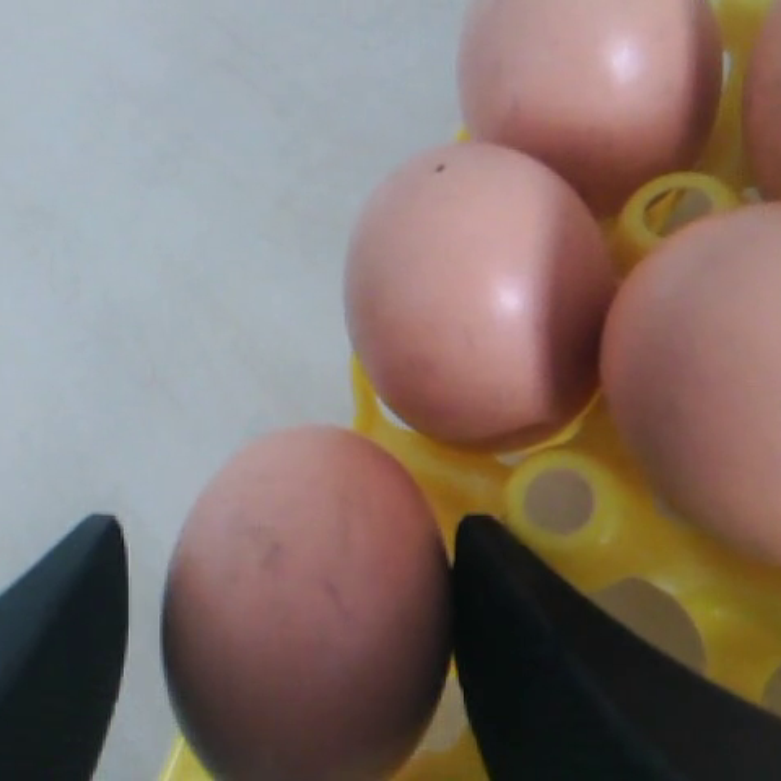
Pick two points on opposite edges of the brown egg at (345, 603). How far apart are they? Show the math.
Actual size ≈ 3.8 cm
Edges: (165, 603), (449, 603)
Size in pixels = 449 - 165 = 284 px
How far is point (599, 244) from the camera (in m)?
0.12
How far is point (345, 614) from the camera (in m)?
0.10
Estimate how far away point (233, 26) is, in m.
0.29
